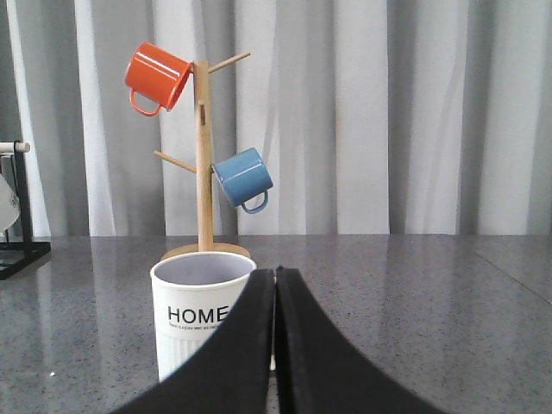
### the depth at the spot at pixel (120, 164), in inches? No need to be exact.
~30 in.

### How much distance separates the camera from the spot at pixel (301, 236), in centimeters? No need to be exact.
~74 cm.

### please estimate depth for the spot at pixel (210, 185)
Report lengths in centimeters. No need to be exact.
~60 cm.

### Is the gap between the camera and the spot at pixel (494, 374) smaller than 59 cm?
Yes.

